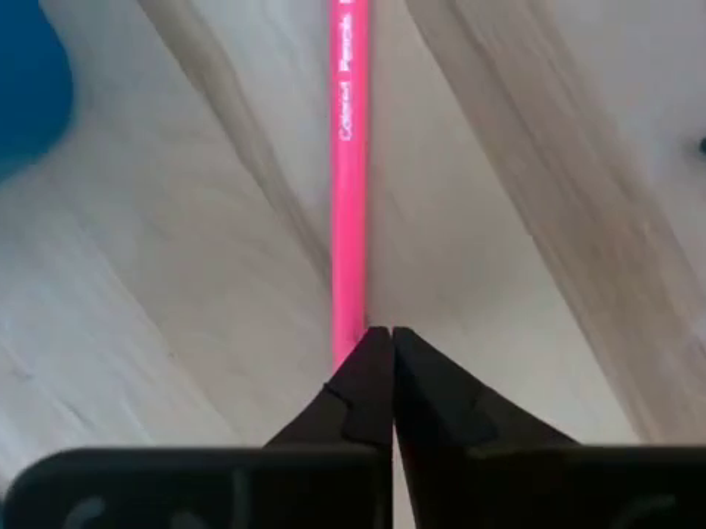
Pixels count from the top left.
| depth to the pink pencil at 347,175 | 0.106 meters |
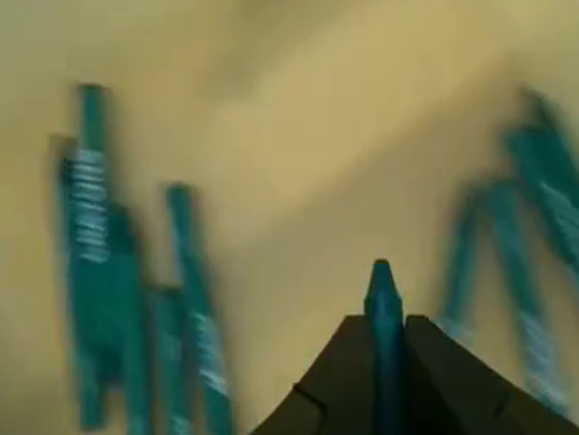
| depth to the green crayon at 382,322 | 0.098 meters |
